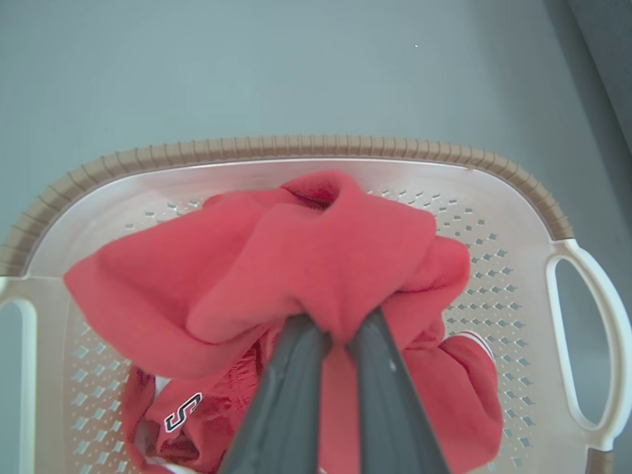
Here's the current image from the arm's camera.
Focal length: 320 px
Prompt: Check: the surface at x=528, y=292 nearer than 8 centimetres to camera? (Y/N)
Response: N.

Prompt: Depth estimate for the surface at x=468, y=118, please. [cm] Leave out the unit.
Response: 37.2

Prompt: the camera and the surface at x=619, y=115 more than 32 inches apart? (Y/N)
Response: N.

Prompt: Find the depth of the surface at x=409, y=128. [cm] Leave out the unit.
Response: 36.0

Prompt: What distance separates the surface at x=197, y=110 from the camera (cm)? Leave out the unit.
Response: 33.5

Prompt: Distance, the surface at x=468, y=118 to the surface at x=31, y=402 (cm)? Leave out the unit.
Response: 44.9

